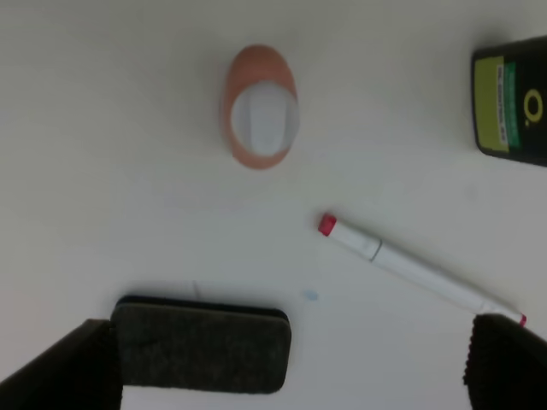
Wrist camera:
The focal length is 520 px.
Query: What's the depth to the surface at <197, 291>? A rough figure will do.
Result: 324 millimetres
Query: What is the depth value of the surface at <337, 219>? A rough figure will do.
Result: 326 millimetres
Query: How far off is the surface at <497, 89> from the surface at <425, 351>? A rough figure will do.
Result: 172 millimetres
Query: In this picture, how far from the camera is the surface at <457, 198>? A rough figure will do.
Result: 333 millimetres
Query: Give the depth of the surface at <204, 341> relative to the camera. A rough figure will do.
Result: 316 millimetres
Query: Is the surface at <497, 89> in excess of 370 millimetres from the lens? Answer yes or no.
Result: no
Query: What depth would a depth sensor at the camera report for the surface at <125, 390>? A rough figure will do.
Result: 328 millimetres
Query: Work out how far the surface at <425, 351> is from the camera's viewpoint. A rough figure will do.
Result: 346 millimetres
